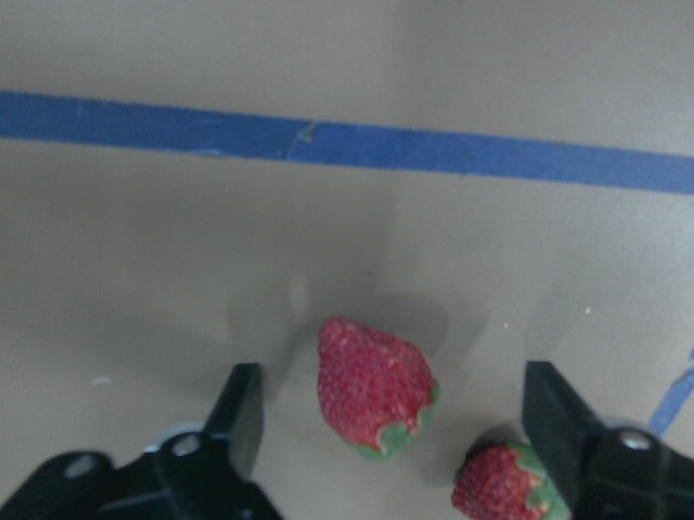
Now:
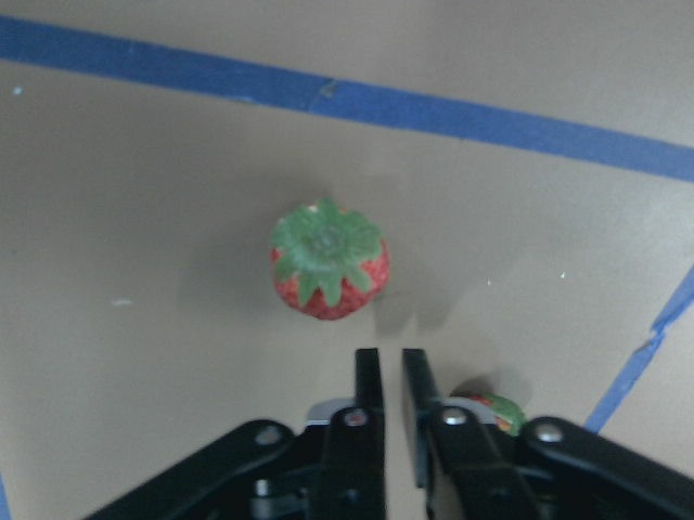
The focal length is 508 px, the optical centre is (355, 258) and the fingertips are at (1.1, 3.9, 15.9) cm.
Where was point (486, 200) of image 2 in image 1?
[496, 238]
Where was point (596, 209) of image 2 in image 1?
[620, 237]
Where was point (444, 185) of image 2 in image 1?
[447, 226]
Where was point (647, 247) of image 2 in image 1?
[680, 273]
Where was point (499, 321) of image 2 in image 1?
[520, 364]
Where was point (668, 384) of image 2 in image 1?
out of view
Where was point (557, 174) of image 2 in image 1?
[574, 204]
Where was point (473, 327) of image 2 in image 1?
[492, 373]
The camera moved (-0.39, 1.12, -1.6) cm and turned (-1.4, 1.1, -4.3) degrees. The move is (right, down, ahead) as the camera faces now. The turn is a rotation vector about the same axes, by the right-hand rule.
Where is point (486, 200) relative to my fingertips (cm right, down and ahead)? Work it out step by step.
Match in image 1: (496, 238)
Lens distortion: small
Corrected for the turn = (496, 238) rotated by (1.4, -1.1, 4.3) degrees = (487, 236)
Shift in y = 236 - 200 = 36 px
Pixels from centre = 236 - 258 = -22 px
Depth = (focal length × move down - pixels from centre × move ahead) / shift = (508 × 1.12 - (-22) × (-1.6)) / 36 = (568.96 - 35.2) / 36 = 533.76 / 36 = 14.8 cm
Right of the camera = (x - centre x) × depth / focal length = (486 - 355) × 14.8 / 508 = 3.8 cm
Down from the camera = (y - centre y) × depth / focal length = (200 - 258) × 14.8 / 508 = -1.7 cm
Offset = (right, down, depth) - fingertips = (3.8, -1.7, 14.8) - (1.1, 3.9, 15.9) = (2.7, -5.6, -1.1) cm
Between the fingers? no
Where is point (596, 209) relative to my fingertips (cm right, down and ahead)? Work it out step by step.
Match in image 1: (620, 237)
Lens distortion: small
Corrected for the turn = (620, 237) rotated by (1.4, -1.1, 4.3) degrees = (609, 244)
Shift in y = 244 - 209 = 35 px
Pixels from centre = 244 - 258 = -14 px
Depth = (focal length × move down - pixels from centre × move ahead) / shift = (508 × 1.12 - (-14) × (-1.6)) / 35 = (568.96 - 22.4) / 35 = 546.56 / 35 = 15.6 cm
Right of the camera = (x - centre x) × depth / focal length = (596 - 355) × 15.6 / 508 = 7.4 cm
Down from the camera = (y - centre y) × depth / focal length = (209 - 258) × 15.6 / 508 = -1.5 cm
Offset = (right, down, depth) - fingertips = (7.4, -1.5, 15.6) - (1.1, 3.9, 15.9) = (6.3, -5.4, -0.3) cm
Between the fingers? no
